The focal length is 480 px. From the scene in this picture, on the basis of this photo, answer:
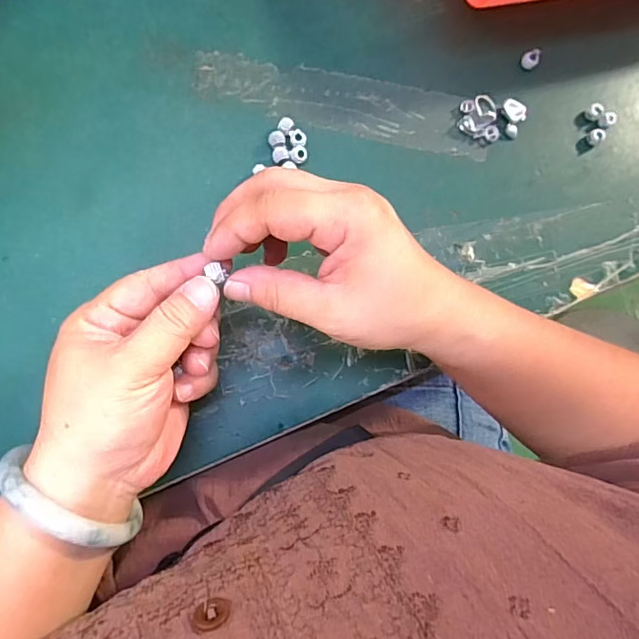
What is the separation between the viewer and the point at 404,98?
325 mm

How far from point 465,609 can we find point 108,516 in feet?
0.505

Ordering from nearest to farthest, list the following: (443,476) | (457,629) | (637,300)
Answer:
(457,629)
(443,476)
(637,300)

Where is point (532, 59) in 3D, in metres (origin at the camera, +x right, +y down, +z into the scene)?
(0.146, -0.178, 0.329)

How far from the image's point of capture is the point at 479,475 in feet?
0.681

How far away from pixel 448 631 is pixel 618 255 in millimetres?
279

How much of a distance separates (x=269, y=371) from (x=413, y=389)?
0.182 metres

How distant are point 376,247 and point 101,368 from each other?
0.126m

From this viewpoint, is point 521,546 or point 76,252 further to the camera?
point 76,252

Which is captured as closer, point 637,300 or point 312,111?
point 312,111

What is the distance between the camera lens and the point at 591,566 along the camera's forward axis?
161 mm

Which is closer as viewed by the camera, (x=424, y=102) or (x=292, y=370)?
(x=292, y=370)

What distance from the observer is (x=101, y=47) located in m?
0.305

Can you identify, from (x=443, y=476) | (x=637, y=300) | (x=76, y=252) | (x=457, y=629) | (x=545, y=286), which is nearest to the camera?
(x=457, y=629)

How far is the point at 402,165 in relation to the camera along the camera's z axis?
1.050 ft

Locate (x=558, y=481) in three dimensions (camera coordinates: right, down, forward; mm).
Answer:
(103, 69, 206)

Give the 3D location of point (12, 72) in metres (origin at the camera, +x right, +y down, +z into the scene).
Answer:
(-0.189, -0.152, 0.296)

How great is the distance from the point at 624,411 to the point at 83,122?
1.162 ft

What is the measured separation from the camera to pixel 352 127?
0.318 meters

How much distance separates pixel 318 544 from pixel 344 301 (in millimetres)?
99

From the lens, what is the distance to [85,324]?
0.217 metres

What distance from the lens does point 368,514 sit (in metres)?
0.196

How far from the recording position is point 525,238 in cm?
32.3
